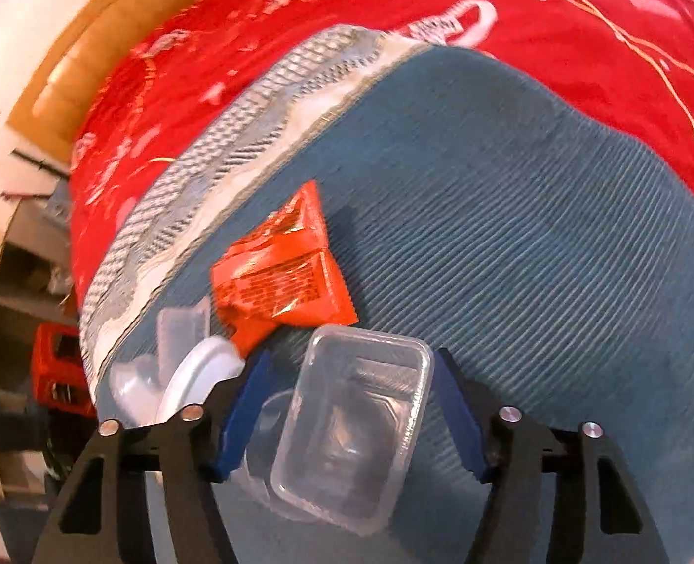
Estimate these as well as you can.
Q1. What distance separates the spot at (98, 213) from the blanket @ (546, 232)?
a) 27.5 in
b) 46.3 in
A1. a

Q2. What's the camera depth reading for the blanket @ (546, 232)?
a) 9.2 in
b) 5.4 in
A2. b

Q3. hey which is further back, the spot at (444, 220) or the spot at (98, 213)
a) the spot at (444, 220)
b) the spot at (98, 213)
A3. b

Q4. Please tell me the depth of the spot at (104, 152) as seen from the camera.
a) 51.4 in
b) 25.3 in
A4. b

